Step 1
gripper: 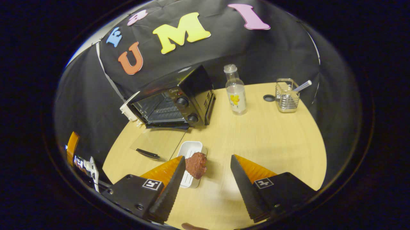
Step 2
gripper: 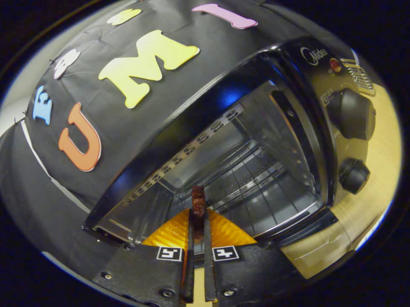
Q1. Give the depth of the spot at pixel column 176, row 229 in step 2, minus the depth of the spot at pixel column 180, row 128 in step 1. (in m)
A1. -0.299 m

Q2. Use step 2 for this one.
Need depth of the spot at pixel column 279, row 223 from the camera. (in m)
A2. 0.121 m

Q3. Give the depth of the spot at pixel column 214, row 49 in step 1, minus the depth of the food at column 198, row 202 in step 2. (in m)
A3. 0.336 m

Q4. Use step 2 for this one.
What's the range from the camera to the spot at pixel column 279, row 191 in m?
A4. 0.173 m

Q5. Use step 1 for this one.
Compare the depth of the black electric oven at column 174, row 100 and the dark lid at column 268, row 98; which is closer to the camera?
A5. the black electric oven

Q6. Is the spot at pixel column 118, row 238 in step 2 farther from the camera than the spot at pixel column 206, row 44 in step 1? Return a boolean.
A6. false

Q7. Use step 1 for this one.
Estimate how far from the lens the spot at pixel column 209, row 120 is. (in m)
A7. 0.419 m

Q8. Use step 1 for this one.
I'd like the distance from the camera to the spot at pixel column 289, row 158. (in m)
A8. 0.191 m

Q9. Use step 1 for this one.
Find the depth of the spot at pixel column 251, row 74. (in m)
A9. 0.518 m

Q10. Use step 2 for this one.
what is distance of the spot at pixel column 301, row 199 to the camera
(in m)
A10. 0.131 m

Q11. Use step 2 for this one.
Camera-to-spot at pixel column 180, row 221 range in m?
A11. 0.105 m

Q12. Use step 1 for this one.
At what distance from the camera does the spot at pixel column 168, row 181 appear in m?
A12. 0.077 m

